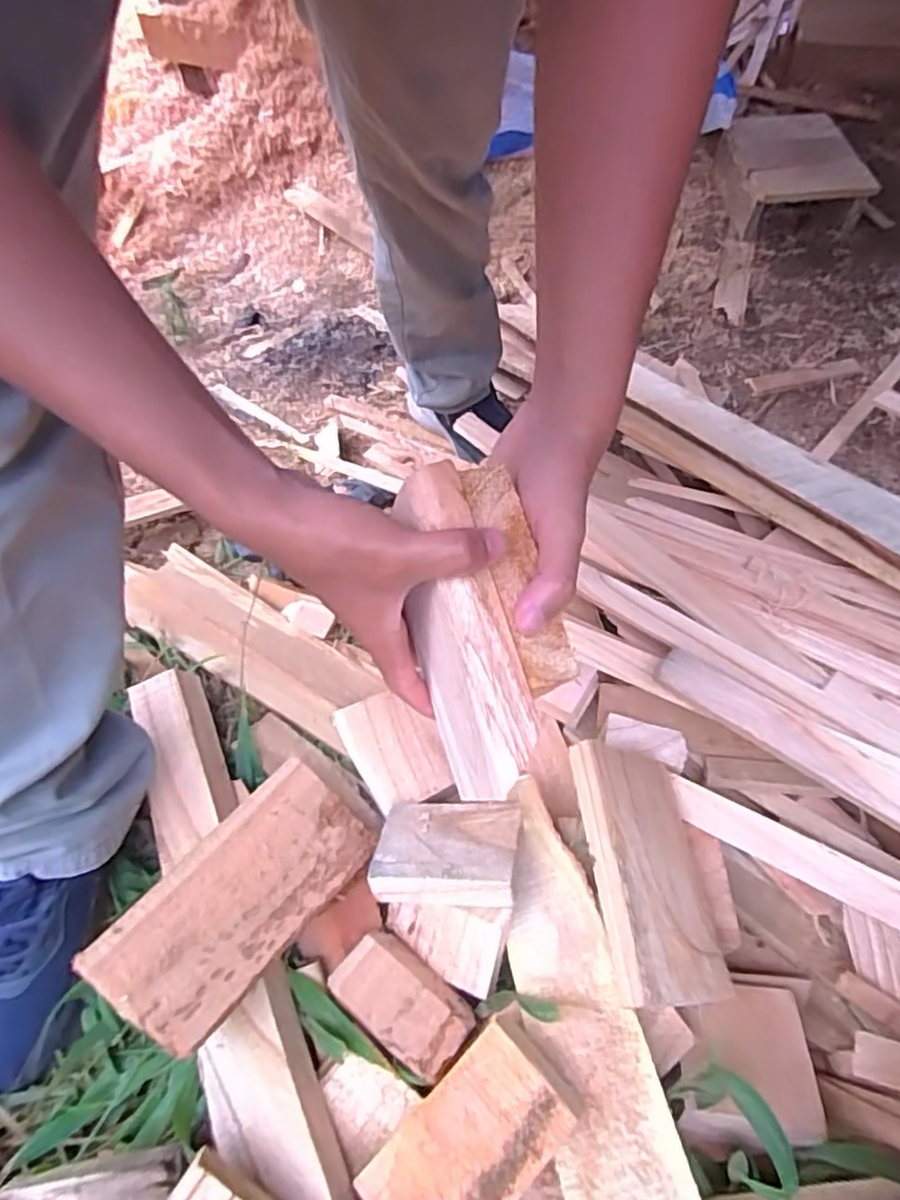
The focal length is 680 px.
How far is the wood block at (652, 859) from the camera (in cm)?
59.8
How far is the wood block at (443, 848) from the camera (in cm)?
61.2
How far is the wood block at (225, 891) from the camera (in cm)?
53.6
